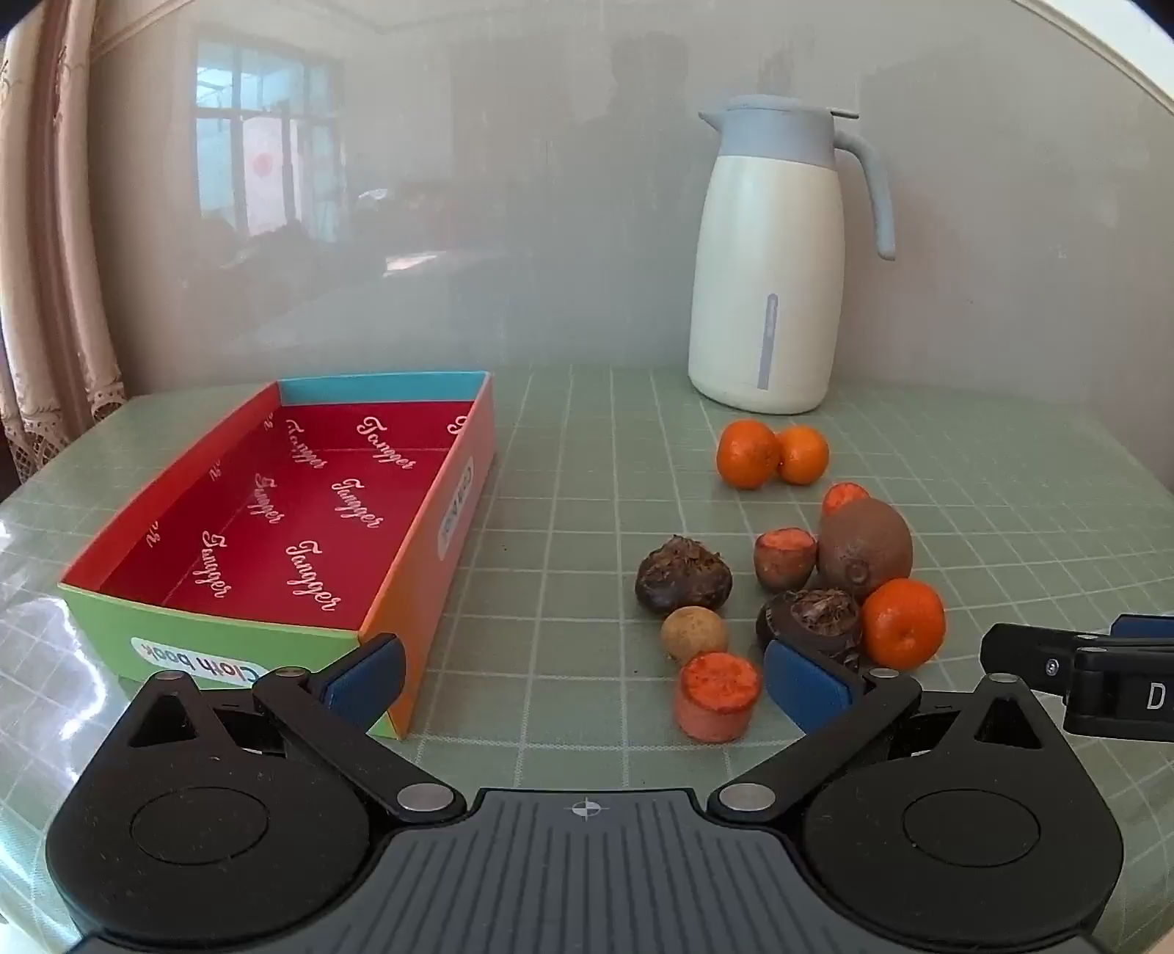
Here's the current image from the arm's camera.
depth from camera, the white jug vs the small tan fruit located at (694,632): farther
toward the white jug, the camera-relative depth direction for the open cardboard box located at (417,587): farther
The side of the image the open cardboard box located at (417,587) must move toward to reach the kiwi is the right.
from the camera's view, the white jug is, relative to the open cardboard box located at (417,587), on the right.
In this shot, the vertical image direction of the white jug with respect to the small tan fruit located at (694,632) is up.
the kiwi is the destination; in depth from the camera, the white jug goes closer
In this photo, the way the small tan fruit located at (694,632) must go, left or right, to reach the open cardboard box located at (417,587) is left.
